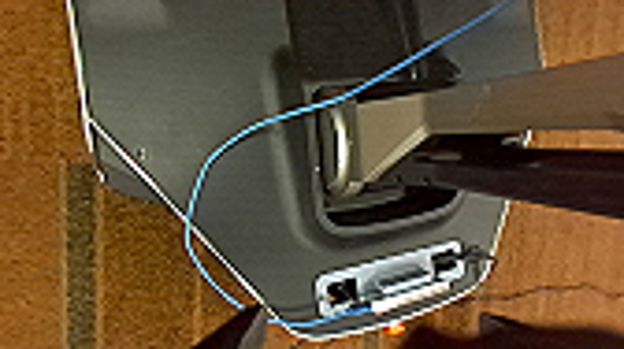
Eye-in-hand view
farther item, point <503, 46> vs point <406, 135>	point <503, 46>
point <518, 272> depth (from camera) (mm)	1016
measured distance point <42, 94> to point <295, 284> (mm)	541
distance camera to point <596, 98> (mm)	151
point <295, 284> camera distance (mm)	403
point <42, 94> distance from lens (mm)	573
